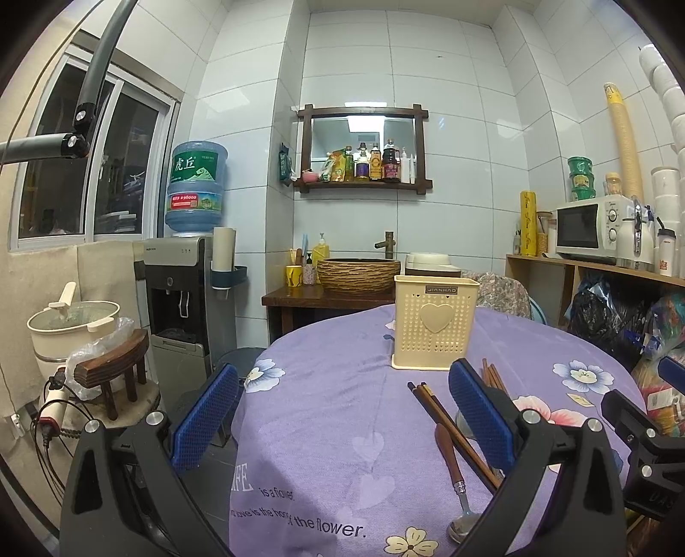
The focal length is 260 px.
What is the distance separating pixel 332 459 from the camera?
22.1 cm

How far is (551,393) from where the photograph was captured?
0.29 meters

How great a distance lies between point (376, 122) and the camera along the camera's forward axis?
1322 mm

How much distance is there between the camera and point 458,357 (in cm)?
40.5

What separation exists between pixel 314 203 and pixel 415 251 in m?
0.63

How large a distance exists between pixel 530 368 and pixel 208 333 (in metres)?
1.02

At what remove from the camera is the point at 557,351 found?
16.55 inches

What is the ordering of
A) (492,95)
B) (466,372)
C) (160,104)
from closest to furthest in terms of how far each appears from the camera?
(466,372) → (160,104) → (492,95)

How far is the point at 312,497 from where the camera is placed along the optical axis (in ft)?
0.56

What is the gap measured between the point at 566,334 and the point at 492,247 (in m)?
0.97

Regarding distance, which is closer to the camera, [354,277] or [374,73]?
[354,277]

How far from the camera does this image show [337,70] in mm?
1279

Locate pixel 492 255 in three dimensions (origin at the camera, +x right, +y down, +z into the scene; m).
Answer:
(0.887, -0.191, 1.365)

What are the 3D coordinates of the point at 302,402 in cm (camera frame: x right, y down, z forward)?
(-5.5, 15.4, 32.5)

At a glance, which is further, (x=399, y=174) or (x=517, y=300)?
(x=399, y=174)

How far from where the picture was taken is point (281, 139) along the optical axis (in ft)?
3.73

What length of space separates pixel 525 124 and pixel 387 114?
36.71 inches

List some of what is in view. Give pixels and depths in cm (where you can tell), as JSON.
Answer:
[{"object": "sink counter", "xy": [330, 296], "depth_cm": 108.2}, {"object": "pot", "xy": [73, 330]}, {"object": "water dispenser", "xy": [184, 300]}, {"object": "wooden-handled spoon", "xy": [450, 459], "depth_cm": 20.5}]
